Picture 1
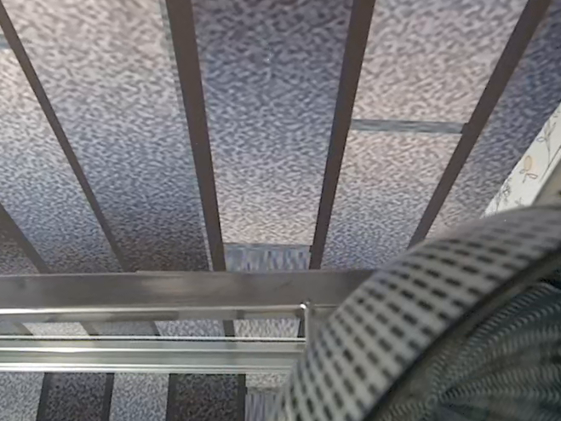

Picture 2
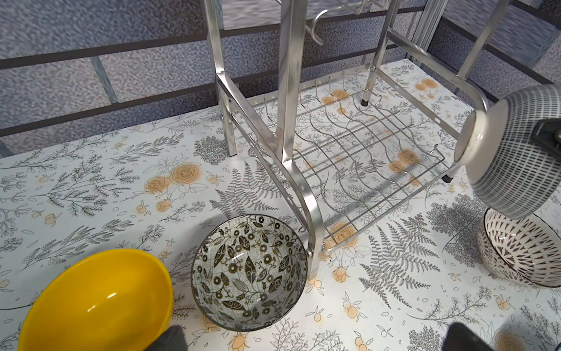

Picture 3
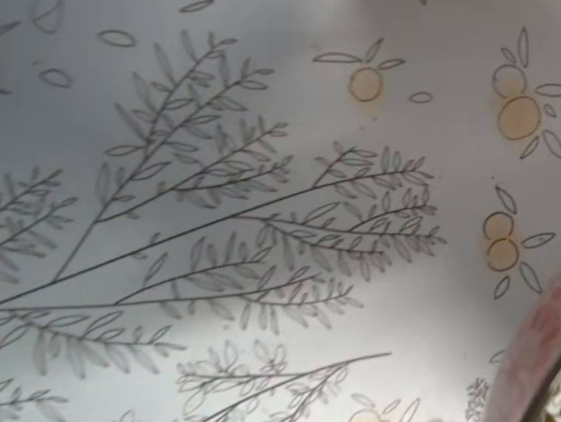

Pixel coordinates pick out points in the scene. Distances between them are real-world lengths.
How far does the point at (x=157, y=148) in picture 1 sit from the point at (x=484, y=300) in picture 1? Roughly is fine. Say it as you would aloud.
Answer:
thirteen inches
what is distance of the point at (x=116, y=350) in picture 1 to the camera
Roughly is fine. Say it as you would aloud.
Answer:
twenty-nine inches
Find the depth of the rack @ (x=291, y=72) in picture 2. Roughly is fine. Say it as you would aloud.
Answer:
eight inches
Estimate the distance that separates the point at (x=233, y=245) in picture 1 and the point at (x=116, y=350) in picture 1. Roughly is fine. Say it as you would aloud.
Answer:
twelve inches
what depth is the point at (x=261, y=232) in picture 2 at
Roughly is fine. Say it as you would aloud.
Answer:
thirteen inches
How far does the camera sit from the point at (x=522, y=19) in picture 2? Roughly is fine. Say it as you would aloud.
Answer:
twenty-one inches
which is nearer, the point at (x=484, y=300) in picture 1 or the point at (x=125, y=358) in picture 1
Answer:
the point at (x=484, y=300) in picture 1
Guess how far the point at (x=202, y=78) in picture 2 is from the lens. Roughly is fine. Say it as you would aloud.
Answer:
twenty inches
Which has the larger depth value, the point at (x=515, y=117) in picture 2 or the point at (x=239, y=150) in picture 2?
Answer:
the point at (x=239, y=150) in picture 2
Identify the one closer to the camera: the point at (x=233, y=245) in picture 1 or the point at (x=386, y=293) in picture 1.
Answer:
the point at (x=386, y=293) in picture 1
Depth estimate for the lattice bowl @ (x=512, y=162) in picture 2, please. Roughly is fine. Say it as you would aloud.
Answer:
seven inches
